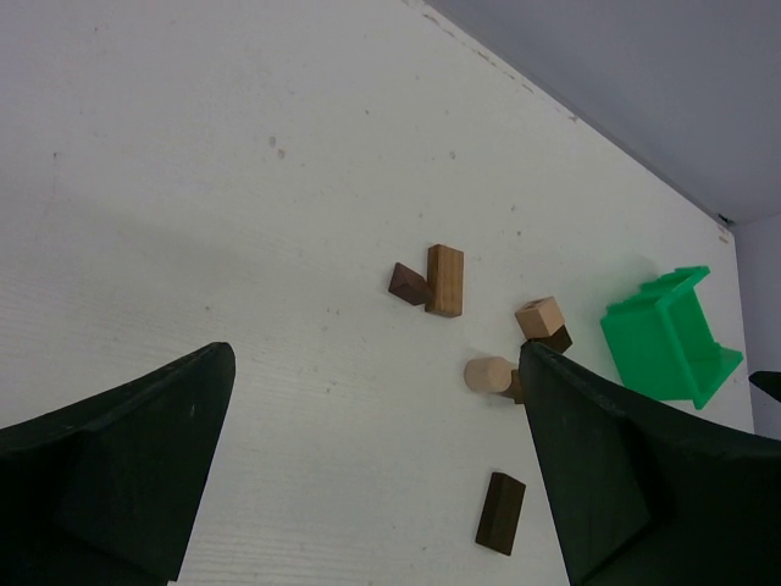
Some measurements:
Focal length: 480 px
Assume the small dark block located at [408, 286] stays where it is. Does the gripper need to move right to align with it? (yes/no) Answer: Yes.
The brown rectangular block located at [446, 261] left of the jaws? (yes/no) Answer: No.
If the tan short cylinder moves right, does it get farther from the gripper? (yes/no) Answer: Yes.
Down or up in the picture: which way must the small dark block located at [408, 286] go to end up at the tan short cylinder? Answer: Down.
If the brown rectangular block located at [446, 261] were slid to the tan short cylinder, which way would it move in the image, down or up? Answer: Down.
